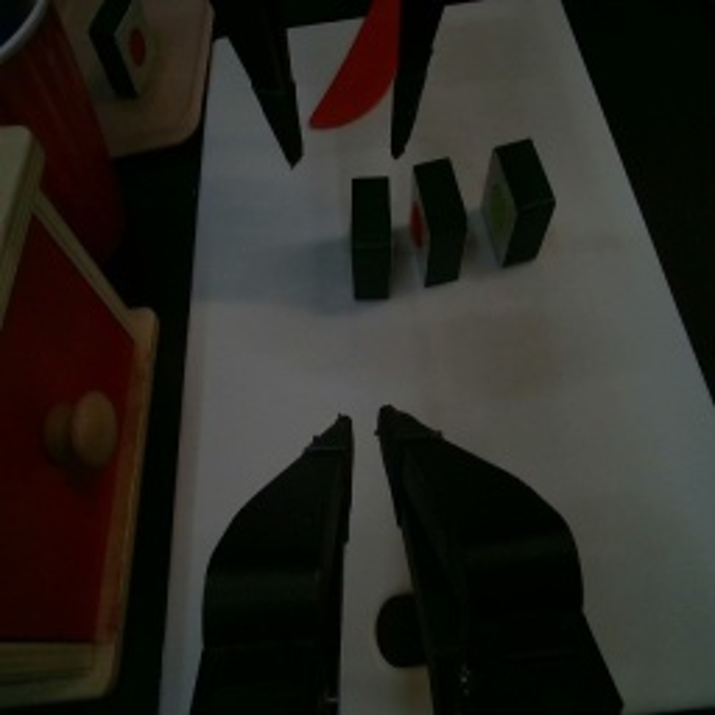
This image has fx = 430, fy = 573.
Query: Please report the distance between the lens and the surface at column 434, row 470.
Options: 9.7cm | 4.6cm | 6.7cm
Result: 9.7cm
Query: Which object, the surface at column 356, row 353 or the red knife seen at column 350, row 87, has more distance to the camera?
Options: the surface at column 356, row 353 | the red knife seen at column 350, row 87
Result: the red knife seen at column 350, row 87
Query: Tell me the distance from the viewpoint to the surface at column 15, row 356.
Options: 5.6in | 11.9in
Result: 5.6in
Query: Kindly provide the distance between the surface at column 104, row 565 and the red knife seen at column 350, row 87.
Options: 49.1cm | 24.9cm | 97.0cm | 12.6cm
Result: 24.9cm
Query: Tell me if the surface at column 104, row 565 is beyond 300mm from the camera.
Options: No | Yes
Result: No
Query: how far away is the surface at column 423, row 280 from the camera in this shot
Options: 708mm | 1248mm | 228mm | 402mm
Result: 228mm
